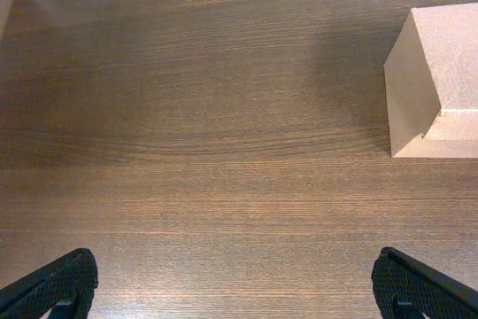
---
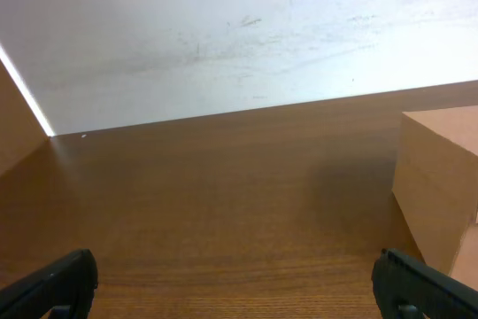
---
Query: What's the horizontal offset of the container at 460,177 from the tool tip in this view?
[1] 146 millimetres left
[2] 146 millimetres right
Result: 2
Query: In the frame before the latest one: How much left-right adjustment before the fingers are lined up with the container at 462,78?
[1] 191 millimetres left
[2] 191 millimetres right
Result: 2
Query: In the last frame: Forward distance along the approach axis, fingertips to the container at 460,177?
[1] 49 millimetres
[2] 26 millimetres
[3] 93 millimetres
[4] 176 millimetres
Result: 3
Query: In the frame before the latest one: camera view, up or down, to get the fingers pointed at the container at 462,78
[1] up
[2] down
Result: 1
